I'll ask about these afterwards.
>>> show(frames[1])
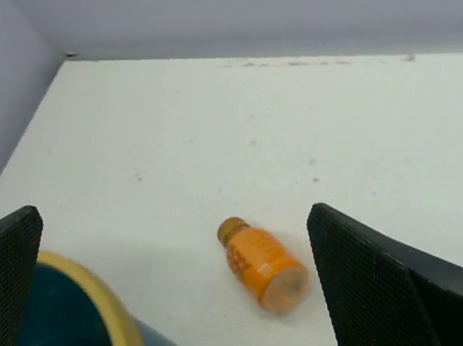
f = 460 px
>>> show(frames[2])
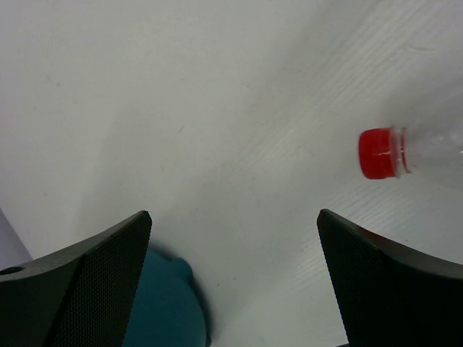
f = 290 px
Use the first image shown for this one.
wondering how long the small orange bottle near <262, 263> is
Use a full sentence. The length of the small orange bottle near <262, 263> is about 12.5 centimetres.
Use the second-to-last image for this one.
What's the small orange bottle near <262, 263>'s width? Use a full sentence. From the image, the width of the small orange bottle near <262, 263> is estimated at 5.8 centimetres.
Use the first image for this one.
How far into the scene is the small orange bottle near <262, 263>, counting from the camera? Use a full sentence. The scene depth at the small orange bottle near <262, 263> is 47.2 centimetres.
